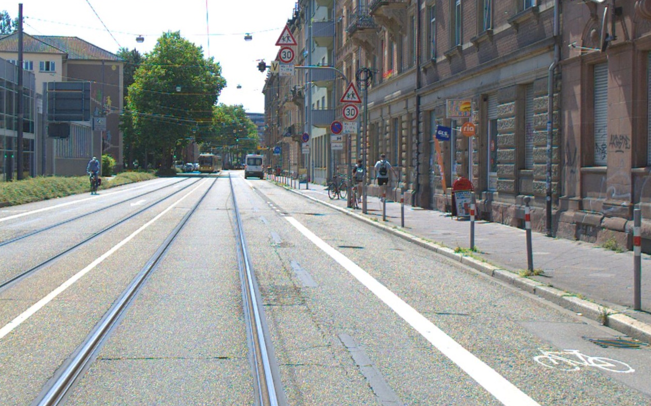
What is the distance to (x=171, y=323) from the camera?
7921 mm

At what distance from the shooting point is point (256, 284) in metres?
10.6

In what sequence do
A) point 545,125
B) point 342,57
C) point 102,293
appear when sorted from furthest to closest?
point 342,57 > point 545,125 > point 102,293

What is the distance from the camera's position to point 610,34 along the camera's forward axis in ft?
50.4

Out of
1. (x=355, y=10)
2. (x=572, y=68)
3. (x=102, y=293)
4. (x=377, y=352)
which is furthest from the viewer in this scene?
(x=355, y=10)

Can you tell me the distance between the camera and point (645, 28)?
14.5 meters

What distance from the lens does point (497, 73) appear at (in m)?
22.0

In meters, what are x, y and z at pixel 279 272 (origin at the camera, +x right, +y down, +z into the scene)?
(-0.66, 0.94, 11.76)

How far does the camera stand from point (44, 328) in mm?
7387

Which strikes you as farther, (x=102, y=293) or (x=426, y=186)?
(x=426, y=186)

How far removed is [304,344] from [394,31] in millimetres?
28975

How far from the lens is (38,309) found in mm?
8323

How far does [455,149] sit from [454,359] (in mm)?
20799

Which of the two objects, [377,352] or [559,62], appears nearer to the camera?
[377,352]

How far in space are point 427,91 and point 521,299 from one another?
19625 mm

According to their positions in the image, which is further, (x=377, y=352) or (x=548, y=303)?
(x=548, y=303)

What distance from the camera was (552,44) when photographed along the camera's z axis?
1811cm

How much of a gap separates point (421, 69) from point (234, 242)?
1599cm

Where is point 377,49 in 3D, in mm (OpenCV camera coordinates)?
(2444, -6849, 38798)

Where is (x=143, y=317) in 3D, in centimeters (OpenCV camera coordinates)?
(-182, 109, 826)

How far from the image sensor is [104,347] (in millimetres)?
6810

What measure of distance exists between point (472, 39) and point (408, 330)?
55.6 ft

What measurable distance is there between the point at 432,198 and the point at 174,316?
2217 cm
